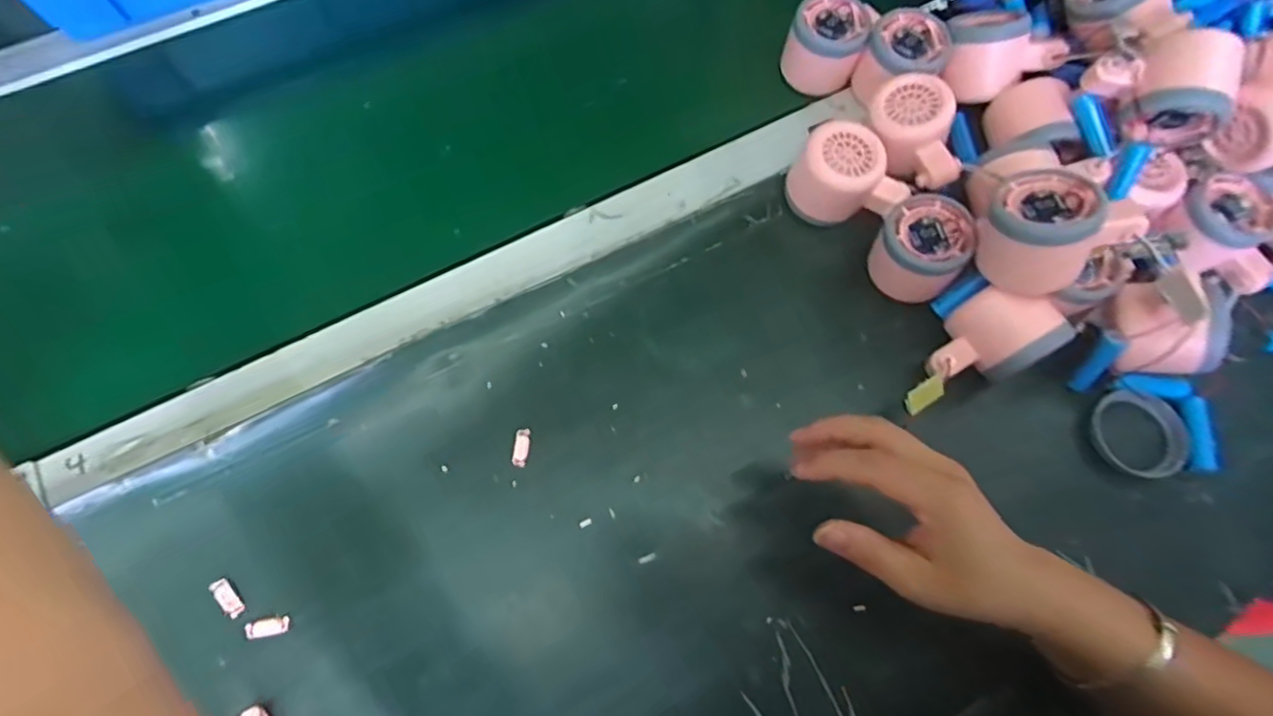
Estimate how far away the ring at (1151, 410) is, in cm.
40.7
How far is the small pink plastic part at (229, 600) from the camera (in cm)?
36.1
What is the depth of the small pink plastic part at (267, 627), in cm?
35.9
